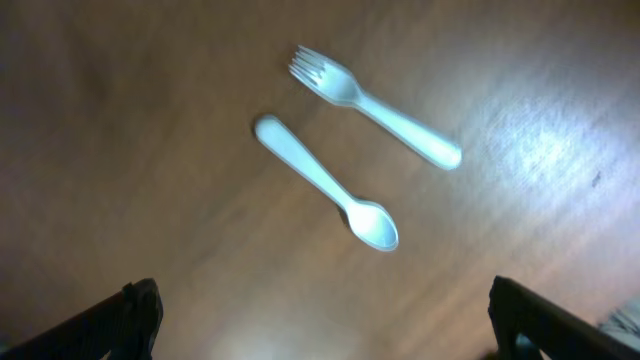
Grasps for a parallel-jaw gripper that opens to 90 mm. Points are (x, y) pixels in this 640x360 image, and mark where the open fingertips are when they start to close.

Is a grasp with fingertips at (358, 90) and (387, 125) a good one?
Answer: No

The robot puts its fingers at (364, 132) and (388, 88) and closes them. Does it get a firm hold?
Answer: Yes

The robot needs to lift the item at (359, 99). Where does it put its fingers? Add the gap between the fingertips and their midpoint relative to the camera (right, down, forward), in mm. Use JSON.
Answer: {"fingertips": [[366, 131], [390, 91]], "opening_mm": 37, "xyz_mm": [50, -54, 265]}

